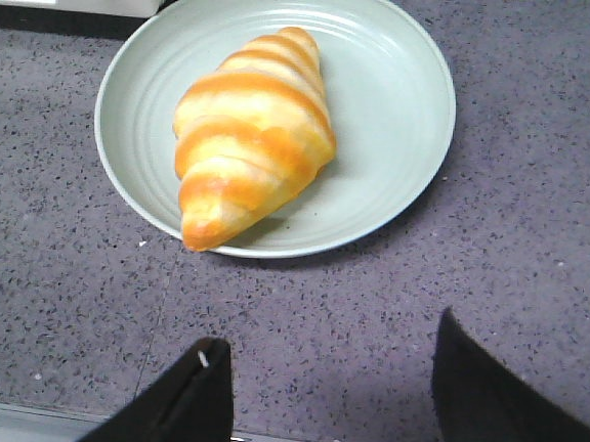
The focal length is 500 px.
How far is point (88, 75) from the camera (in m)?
0.330
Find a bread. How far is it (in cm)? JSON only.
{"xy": [253, 127], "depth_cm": 23.4}
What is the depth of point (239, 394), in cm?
23.8
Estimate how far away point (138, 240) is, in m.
0.275
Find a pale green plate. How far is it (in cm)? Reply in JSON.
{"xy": [385, 71], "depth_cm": 31.6}
